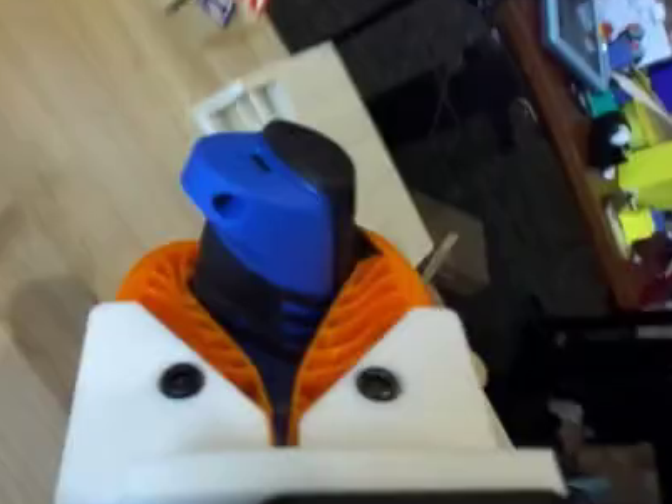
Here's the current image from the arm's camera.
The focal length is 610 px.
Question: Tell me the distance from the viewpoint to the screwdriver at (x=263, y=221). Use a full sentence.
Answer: The estimated depth of the screwdriver at (x=263, y=221) from the camera is 14.7 centimeters.

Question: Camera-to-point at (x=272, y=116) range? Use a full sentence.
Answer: The camera is separated from the point at (x=272, y=116) by 41.6 centimeters.

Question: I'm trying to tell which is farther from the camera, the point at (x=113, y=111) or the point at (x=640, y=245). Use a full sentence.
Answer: Seen from the camera, of the point at (x=113, y=111) and the point at (x=640, y=245) the further one is the point at (x=640, y=245).

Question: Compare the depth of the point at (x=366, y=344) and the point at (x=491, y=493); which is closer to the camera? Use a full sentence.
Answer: Of the two, the point at (x=366, y=344) and the point at (x=491, y=493), the one nearest the camera is the point at (x=491, y=493).

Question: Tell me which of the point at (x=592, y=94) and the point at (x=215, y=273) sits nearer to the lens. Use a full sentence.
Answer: Of the two, the point at (x=592, y=94) and the point at (x=215, y=273), the one nearest the camera is the point at (x=215, y=273).

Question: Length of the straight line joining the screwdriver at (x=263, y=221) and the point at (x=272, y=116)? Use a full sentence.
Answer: The estimated distance from the point at (x=272, y=116) to the screwdriver at (x=263, y=221) is 28.3 centimeters.

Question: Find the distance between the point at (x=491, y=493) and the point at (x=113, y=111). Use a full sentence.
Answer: The point at (x=113, y=111) lies at a distance from the point at (x=491, y=493) of about 34.4 centimeters.

